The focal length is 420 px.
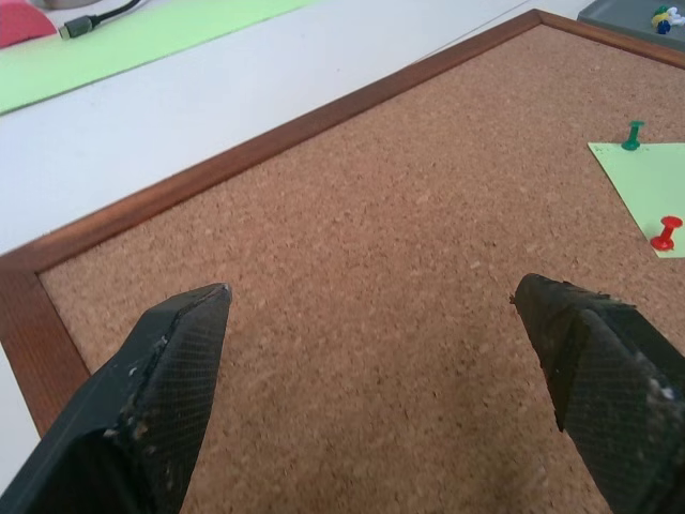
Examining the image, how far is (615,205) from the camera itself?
0.588ft

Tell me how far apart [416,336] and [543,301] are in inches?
2.15

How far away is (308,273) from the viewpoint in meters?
0.16

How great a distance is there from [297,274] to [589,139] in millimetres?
166

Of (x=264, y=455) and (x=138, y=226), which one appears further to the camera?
(x=138, y=226)

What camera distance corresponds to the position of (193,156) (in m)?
0.22

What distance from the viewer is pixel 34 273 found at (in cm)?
15.9

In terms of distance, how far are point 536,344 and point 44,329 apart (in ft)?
0.50

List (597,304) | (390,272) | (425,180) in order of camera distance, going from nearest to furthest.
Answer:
(597,304) < (390,272) < (425,180)

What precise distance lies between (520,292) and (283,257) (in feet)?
0.29

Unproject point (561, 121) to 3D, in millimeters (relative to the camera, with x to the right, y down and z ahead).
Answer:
(117, -75, 223)

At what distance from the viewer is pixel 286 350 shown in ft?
0.45

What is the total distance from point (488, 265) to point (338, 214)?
0.06 metres

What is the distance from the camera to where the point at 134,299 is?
0.15m

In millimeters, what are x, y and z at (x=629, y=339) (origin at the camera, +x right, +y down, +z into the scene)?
(47, 13, 68)

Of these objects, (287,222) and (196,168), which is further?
(196,168)

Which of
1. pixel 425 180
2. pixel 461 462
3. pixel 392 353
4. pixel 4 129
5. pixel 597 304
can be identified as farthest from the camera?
pixel 4 129

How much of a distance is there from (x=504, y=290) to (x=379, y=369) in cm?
5.5

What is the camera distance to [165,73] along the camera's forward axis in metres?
0.29

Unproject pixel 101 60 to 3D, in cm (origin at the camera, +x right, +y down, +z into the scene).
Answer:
(-17.9, -14.8, 30.7)

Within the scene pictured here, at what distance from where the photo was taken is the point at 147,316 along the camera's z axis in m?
0.08

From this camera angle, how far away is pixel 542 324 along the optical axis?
91mm

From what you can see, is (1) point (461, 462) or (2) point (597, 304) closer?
(2) point (597, 304)
